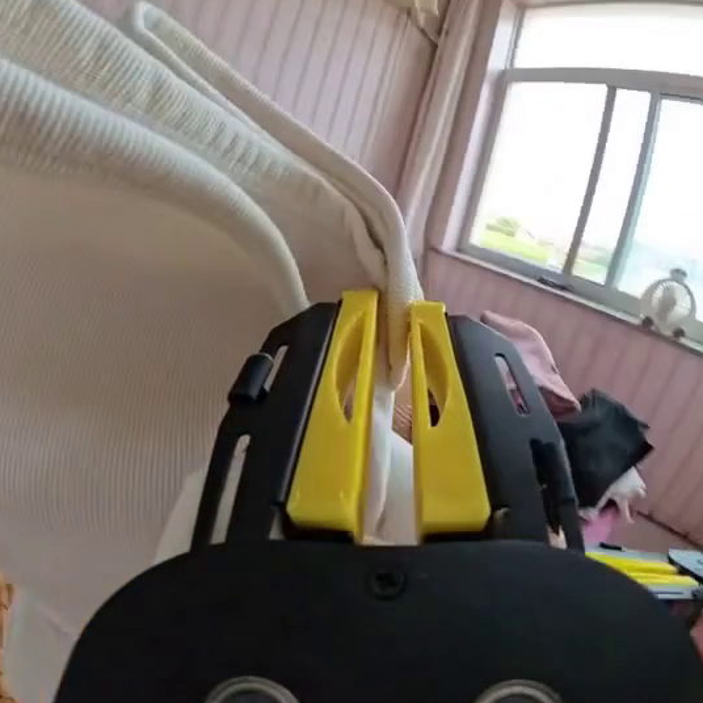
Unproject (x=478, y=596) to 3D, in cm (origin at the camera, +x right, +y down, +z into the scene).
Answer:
(1.8, 3.8, 4.8)

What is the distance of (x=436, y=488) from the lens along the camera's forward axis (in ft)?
0.227

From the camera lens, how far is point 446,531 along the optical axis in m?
0.064

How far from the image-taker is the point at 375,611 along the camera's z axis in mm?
48

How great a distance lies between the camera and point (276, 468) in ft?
0.242

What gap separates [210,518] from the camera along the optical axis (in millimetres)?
68

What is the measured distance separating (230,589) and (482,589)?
3.8cm

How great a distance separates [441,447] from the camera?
0.076 m

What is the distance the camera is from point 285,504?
70 millimetres

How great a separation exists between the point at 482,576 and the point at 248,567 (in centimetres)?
3.6

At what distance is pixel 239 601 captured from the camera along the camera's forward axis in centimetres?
5.0

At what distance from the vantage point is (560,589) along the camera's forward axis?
0.046m

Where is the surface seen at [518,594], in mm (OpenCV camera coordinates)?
(24, 38, 47)

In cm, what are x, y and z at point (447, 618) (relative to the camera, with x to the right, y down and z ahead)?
(1.3, 4.0, 4.6)
